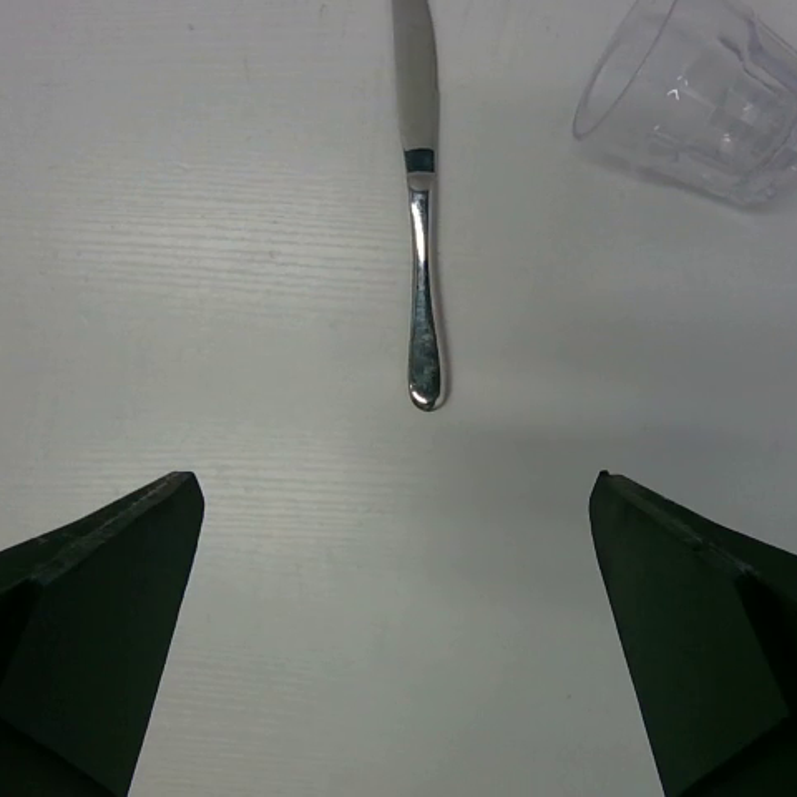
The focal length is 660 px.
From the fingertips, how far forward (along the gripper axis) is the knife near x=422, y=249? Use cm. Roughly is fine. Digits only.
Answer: 14
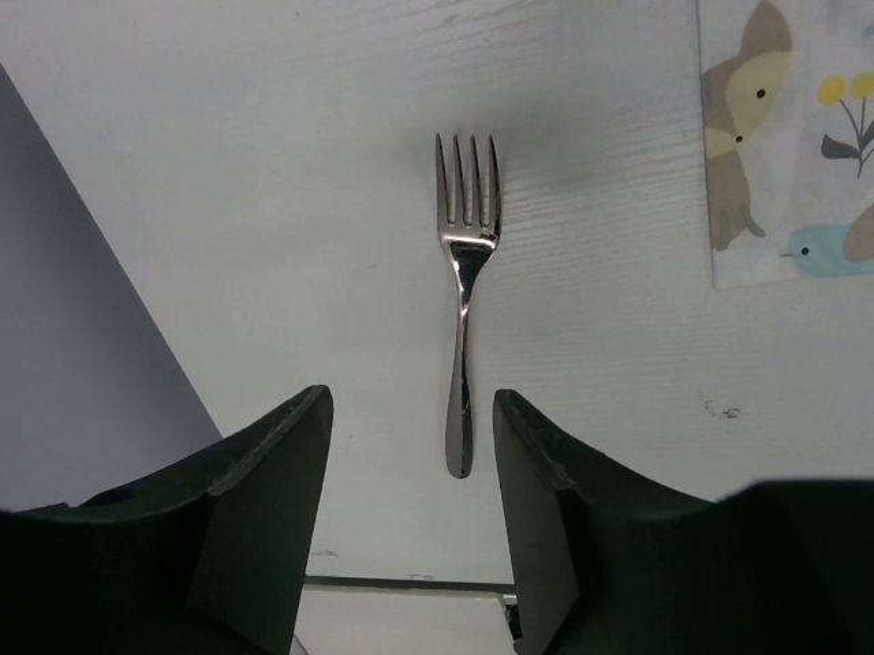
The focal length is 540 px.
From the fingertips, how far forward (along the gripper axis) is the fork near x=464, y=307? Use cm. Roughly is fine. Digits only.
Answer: 8
